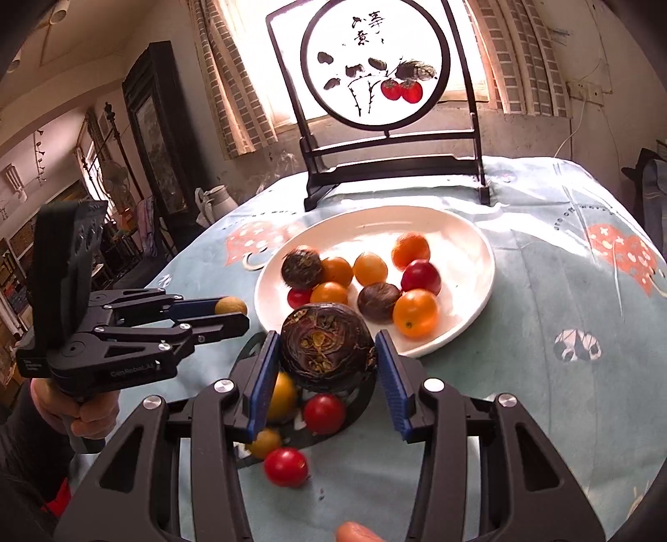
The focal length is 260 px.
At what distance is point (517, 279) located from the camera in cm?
20.9

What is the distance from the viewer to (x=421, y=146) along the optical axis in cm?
92.5

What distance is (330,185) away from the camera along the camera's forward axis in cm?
56.2

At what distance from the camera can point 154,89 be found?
99.0 centimetres

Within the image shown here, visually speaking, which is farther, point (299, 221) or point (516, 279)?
point (299, 221)

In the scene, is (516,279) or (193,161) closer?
(516,279)

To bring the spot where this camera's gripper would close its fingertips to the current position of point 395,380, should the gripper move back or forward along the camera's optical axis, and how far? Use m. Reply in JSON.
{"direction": "back", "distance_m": 0.050}

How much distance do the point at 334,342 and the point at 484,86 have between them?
1.097 m

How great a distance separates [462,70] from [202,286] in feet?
1.843

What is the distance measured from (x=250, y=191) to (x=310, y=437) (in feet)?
4.785

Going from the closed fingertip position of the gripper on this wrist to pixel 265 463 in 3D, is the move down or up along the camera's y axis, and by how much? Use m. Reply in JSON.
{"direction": "down", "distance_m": 0.090}

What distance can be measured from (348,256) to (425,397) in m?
0.263

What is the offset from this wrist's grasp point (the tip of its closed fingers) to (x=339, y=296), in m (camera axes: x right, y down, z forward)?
(0.007, -0.015, 0.100)

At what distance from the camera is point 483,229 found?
0.985ft

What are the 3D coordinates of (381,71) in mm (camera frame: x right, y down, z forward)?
(90, -353, 345)

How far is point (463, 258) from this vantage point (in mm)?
253

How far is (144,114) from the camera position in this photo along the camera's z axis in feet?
3.798

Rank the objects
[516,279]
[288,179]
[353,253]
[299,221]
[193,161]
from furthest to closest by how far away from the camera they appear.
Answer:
[193,161] → [288,179] → [299,221] → [353,253] → [516,279]

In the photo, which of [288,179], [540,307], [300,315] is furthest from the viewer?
[288,179]

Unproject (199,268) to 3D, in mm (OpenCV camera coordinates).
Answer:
(-235, -7, 419)

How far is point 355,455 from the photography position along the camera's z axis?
14.3 centimetres

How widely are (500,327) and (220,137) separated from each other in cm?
142.1

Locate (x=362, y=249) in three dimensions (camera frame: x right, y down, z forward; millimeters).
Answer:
(41, -30, 331)

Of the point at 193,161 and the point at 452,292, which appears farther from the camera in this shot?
the point at 193,161

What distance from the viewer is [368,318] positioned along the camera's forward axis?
0.737ft

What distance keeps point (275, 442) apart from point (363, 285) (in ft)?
0.541

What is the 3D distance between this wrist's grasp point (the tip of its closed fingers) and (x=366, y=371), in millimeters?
28
